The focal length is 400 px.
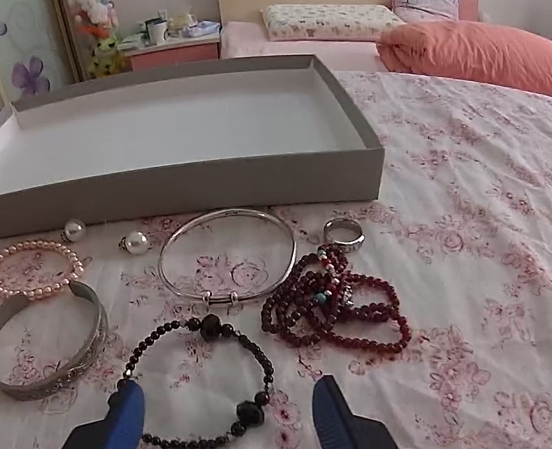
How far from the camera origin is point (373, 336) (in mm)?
162

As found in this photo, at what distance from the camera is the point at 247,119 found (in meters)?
0.322

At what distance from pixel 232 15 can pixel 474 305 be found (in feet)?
7.008

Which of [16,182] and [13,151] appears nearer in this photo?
[16,182]

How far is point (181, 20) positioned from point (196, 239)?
6.681ft

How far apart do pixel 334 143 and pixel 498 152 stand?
0.141 metres

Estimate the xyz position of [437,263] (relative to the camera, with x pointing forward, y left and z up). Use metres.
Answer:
(0.194, -0.084, -0.018)

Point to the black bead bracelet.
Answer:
(198,378)

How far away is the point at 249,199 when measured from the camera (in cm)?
22.5

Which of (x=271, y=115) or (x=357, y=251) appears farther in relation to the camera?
(x=271, y=115)

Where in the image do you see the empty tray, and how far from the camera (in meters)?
[166,190], 0.214 meters

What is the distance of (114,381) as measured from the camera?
0.144 meters

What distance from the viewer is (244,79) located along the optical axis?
37.5 centimetres

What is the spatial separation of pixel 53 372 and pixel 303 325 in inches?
4.45

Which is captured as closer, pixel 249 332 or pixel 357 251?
pixel 249 332

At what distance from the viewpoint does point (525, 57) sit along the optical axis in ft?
3.266

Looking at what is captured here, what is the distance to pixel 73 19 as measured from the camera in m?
1.736

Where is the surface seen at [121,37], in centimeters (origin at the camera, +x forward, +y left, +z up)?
(193.3, 81.3, 107.5)

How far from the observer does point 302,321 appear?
169 mm
